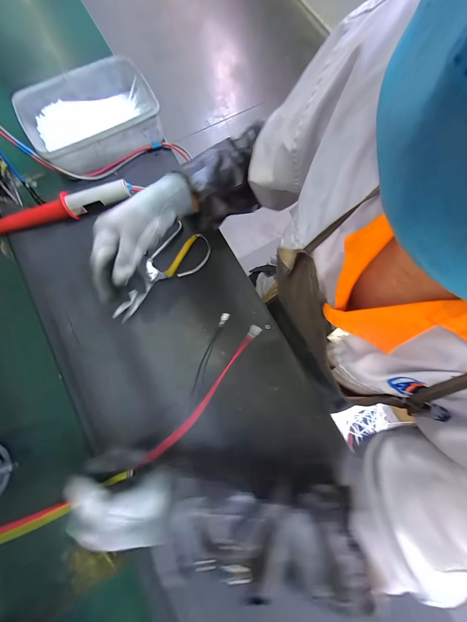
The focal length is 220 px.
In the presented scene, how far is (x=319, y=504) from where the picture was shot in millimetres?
231

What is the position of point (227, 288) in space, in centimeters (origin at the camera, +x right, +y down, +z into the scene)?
(-1.0, -4.3, 40.0)

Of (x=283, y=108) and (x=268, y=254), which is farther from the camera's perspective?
(x=268, y=254)

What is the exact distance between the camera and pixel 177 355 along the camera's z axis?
1.216 feet

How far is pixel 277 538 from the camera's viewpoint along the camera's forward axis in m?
0.216

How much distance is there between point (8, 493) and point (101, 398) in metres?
0.170

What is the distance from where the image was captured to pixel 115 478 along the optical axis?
0.267 m

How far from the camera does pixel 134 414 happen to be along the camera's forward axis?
0.341 m

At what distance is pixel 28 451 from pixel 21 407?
0.073 metres

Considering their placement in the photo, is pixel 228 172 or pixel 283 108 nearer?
pixel 283 108

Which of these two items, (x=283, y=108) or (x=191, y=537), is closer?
(x=191, y=537)

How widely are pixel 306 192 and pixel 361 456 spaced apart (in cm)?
30.5

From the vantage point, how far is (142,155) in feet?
1.436

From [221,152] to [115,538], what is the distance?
1.479 ft

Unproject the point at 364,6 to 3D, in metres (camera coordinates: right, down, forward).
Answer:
(0.101, -0.235, 0.163)

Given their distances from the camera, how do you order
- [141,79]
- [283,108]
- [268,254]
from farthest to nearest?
[268,254]
[141,79]
[283,108]

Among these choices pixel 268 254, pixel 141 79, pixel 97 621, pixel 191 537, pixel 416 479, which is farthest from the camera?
pixel 268 254

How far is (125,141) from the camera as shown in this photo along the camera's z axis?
0.407 metres

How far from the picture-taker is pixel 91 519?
22.4 cm

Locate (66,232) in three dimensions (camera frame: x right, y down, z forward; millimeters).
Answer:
(-298, -142, 399)

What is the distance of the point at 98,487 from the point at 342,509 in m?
0.253

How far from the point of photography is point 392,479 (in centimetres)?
20.0

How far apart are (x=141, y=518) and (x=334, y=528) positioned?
0.602ft
